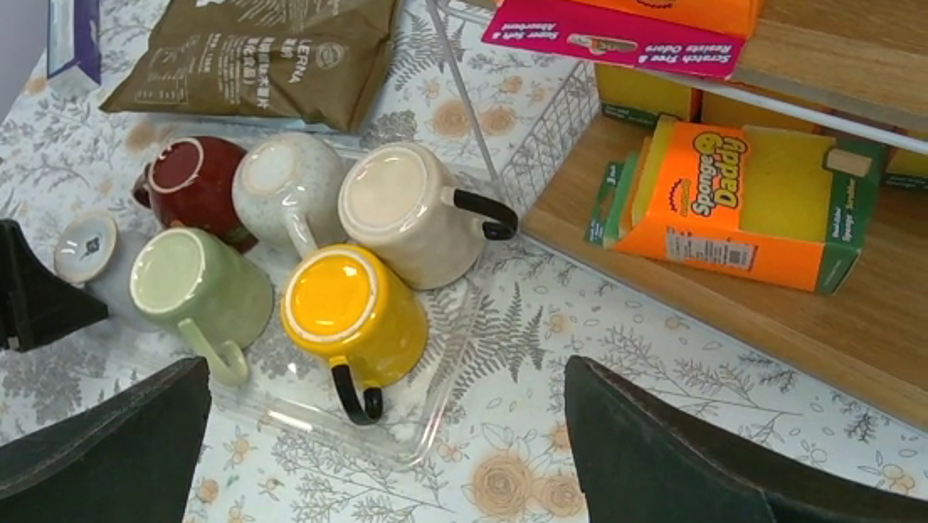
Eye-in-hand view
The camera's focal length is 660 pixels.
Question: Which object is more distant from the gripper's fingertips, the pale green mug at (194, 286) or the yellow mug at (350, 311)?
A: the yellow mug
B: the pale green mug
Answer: B

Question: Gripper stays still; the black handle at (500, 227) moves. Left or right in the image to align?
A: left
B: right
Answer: A

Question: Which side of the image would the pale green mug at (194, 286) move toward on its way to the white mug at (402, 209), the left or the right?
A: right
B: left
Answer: A

